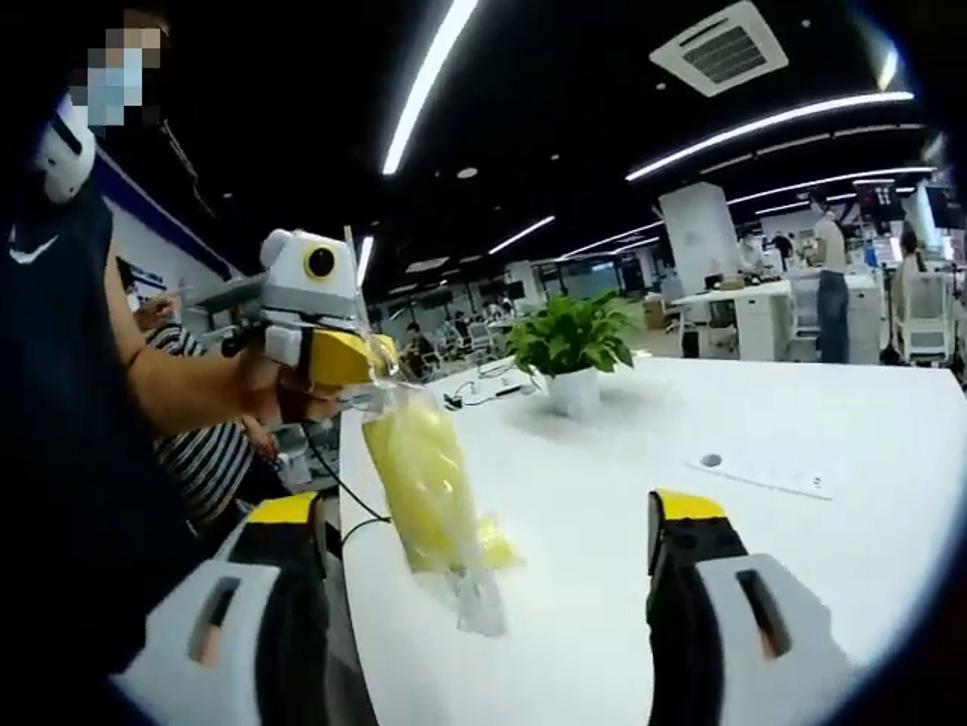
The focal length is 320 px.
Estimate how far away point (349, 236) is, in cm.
213.3
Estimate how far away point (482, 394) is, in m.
1.30
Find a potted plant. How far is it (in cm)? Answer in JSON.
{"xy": [568, 341], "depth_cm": 76.8}
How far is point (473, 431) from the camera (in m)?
0.91
